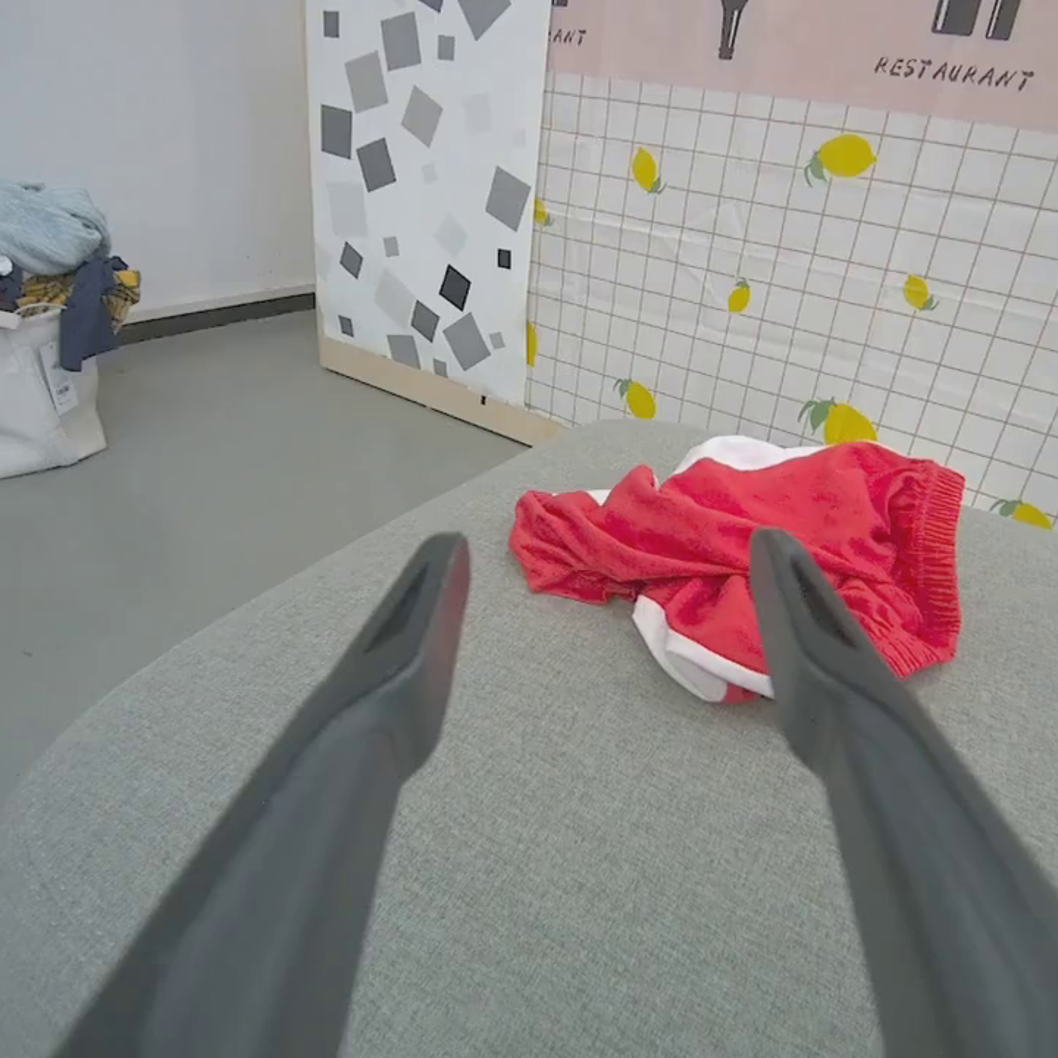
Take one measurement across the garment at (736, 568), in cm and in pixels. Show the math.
Physical size ≈ 20.3 cm
Edge pixels: (521, 562), (956, 575)
Apparent size = sqrt((956 - 521)^2 + (575 - 562)^2) = 435 px
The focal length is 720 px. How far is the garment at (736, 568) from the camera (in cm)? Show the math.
Depth = focal length * physical size / apparent size = 720 * 20.3 / 435 = 33.6 cm
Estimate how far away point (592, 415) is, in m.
1.22
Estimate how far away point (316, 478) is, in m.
1.20
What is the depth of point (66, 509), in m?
1.06
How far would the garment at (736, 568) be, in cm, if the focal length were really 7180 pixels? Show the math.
Depth = focal length * physical size / apparent size = 7180 * 20.3 / 435 = 335.1 cm
